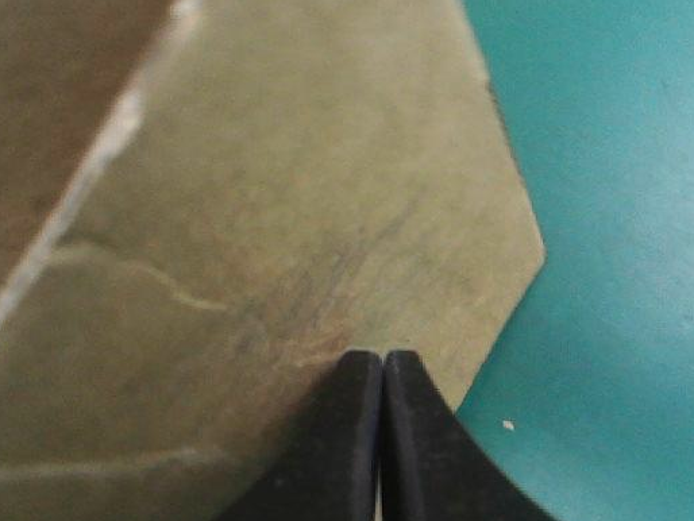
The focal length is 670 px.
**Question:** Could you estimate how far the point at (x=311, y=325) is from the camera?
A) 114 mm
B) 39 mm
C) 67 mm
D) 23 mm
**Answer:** A)

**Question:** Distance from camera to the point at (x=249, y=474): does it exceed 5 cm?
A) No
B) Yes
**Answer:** B)

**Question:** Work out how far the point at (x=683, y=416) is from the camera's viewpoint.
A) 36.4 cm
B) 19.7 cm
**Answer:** B)

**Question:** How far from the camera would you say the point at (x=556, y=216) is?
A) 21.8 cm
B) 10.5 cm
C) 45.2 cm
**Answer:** A)

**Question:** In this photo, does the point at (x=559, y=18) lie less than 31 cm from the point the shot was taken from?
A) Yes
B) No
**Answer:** A)

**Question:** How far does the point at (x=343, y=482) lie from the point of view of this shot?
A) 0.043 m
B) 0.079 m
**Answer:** B)

